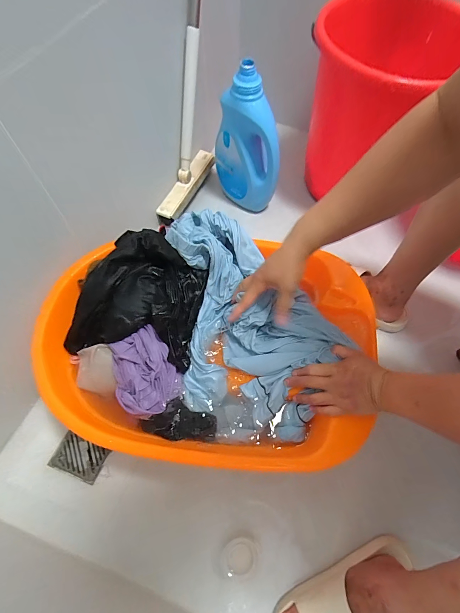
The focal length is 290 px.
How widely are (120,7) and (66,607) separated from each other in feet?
2.960

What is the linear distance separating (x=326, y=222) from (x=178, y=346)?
29.6 centimetres

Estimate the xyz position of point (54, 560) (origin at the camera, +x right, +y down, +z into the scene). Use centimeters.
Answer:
(-27.0, 39.5, 40.6)

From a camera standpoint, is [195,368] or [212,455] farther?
[195,368]

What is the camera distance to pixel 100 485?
48.4 centimetres

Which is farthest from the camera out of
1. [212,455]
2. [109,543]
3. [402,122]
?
[109,543]

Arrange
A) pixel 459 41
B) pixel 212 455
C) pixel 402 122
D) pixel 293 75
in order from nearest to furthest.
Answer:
pixel 402 122 → pixel 212 455 → pixel 459 41 → pixel 293 75

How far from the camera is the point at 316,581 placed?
0.379m

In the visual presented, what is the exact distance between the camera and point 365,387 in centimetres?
39.1

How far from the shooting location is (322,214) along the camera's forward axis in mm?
401

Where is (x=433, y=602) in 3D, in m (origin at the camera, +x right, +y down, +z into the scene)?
(0.209, 0.306, 0.240)

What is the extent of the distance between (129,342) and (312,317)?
0.313m

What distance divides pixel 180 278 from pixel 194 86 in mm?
529

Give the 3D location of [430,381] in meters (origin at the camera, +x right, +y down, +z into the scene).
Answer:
(0.239, 0.093, 0.324)

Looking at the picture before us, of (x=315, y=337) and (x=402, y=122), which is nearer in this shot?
(x=402, y=122)

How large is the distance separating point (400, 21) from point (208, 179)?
501mm

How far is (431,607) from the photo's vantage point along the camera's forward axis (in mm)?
240

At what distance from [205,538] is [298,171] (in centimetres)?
105.4

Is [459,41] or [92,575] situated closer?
[92,575]

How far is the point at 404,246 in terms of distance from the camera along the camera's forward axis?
0.530m

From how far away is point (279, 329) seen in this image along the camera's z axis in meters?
0.506

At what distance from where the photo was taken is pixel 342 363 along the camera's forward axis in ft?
1.363

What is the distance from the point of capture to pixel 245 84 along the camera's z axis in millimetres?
646
